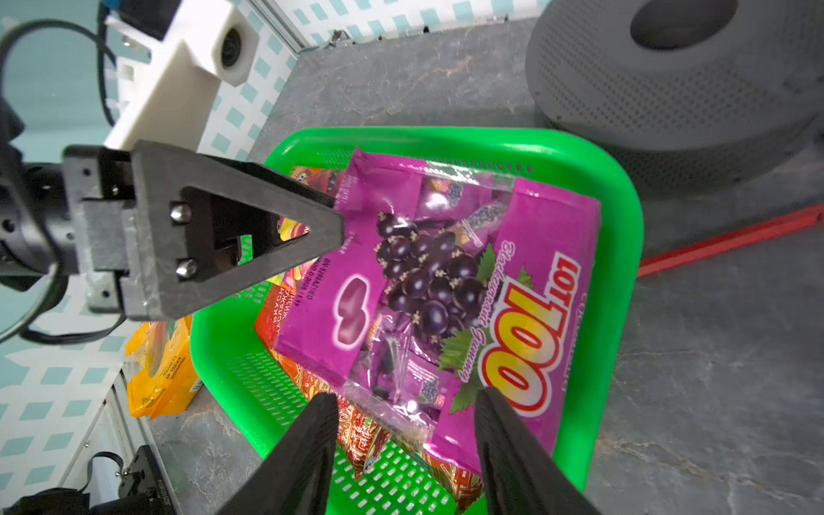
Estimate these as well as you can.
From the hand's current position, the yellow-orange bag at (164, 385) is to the left.
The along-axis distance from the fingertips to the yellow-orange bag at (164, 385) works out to 203 mm.
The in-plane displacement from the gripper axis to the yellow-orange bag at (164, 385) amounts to 323 mm to the left and 232 mm down.
